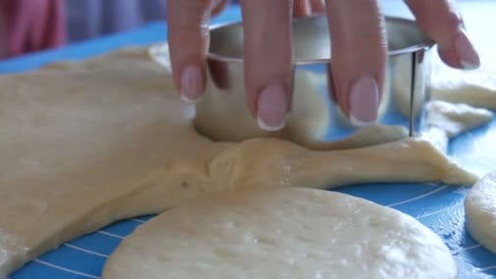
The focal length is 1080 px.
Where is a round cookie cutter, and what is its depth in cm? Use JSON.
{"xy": [313, 85], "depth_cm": 35.7}
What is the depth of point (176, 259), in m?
0.30
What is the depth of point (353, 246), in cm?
30.2
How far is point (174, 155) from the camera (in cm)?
36.9
